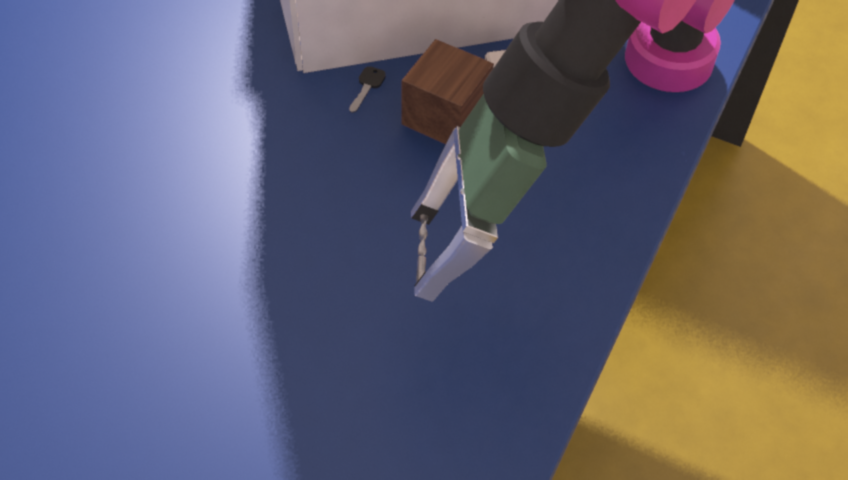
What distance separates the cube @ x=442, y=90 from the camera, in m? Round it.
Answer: Roughly 0.86 meters.
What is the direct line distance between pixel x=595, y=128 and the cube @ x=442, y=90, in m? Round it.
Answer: Roughly 0.14 meters.
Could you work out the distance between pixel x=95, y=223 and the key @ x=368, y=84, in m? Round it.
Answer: Roughly 0.26 meters.
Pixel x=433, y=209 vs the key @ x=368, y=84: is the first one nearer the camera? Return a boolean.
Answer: True
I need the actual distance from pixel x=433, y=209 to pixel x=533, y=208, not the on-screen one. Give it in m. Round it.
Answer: Roughly 0.14 meters.
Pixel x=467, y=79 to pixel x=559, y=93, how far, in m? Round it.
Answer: Roughly 0.27 meters.
